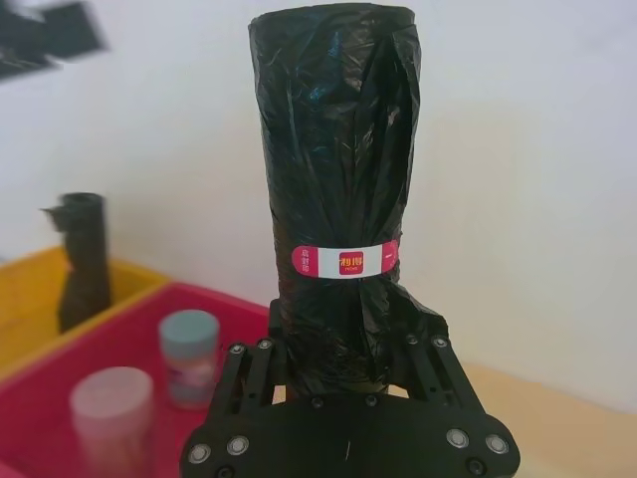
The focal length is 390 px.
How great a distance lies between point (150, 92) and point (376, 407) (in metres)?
0.390

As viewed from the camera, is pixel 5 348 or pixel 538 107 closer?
pixel 538 107

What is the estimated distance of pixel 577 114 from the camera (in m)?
0.266

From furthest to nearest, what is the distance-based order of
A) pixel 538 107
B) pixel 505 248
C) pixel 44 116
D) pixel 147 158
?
pixel 44 116
pixel 147 158
pixel 505 248
pixel 538 107

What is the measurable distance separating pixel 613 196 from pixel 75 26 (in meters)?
0.333

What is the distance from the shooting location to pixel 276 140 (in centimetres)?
11.1

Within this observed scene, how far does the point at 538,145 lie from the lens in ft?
0.931

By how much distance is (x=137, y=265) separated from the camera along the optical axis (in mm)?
473

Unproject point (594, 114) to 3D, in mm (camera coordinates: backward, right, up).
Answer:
(-262, 186, 85)

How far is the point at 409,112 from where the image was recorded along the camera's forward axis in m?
0.106

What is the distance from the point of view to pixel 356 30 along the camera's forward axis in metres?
0.094

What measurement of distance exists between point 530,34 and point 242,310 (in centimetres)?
34.2

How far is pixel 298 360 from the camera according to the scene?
146mm

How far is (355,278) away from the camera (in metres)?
0.127

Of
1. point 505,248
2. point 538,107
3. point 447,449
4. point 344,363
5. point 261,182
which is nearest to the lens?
point 447,449

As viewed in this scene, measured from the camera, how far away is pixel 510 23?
260 millimetres

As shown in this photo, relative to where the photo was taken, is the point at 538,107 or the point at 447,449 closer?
the point at 447,449

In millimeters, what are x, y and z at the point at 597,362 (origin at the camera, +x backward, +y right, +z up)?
(-319, 228, -102)

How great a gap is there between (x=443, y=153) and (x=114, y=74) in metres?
0.339

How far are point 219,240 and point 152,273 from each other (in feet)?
0.338

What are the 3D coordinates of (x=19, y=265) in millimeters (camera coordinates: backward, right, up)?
(-438, -340, -30)

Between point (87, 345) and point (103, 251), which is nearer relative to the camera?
point (87, 345)

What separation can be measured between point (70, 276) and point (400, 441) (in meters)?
0.410
